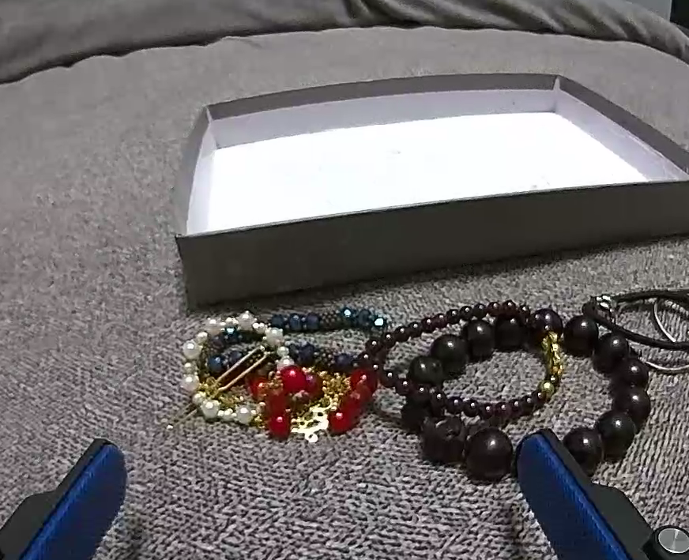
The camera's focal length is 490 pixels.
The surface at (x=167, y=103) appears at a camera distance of 44.3 centimetres.
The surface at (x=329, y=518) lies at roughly 12.3 centimetres from the camera.
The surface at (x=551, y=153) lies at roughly 31.3 centimetres from the camera.
